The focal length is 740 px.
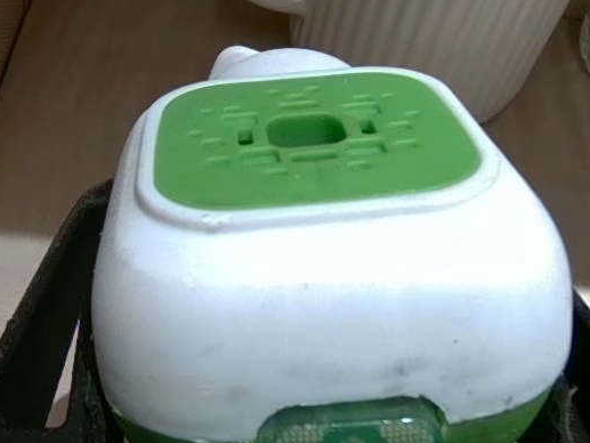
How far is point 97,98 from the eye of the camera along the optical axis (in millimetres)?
268

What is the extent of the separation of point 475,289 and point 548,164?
23.7 cm

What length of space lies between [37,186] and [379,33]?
0.127 metres

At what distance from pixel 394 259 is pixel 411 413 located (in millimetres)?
15

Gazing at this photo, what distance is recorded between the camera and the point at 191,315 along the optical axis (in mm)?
69

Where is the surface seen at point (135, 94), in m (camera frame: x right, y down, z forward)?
(-0.061, -0.048, 0.272)

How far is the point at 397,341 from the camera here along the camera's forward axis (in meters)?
0.070

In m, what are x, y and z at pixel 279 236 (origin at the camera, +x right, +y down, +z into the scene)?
(-0.002, 0.001, 0.072)

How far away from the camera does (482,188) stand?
77 millimetres

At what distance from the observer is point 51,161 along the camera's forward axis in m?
0.246

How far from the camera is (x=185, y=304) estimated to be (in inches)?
2.71

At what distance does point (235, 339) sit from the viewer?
68 millimetres

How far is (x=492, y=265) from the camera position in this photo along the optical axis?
7.2 cm

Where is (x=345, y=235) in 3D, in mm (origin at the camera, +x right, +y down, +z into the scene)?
(5, 1, 72)

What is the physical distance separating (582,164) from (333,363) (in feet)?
0.826

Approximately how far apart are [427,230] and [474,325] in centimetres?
1.0

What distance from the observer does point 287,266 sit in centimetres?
7.0

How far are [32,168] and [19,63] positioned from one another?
0.055m
